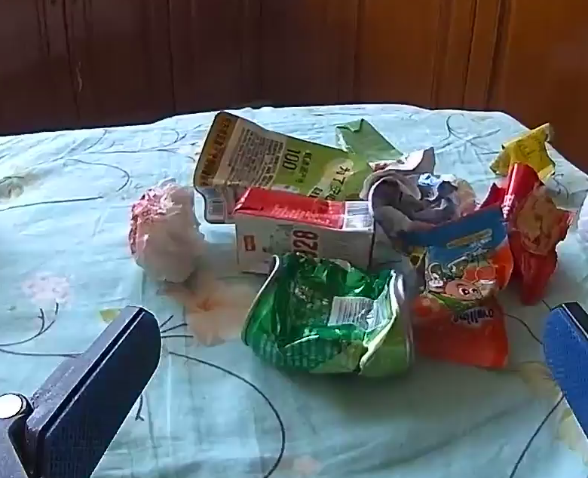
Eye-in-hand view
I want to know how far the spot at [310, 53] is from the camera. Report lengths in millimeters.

1406

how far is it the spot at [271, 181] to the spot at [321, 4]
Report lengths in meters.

1.169

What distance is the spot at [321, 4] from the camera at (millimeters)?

1277

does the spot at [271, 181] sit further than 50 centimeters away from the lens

No.

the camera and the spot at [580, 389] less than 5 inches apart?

Yes.

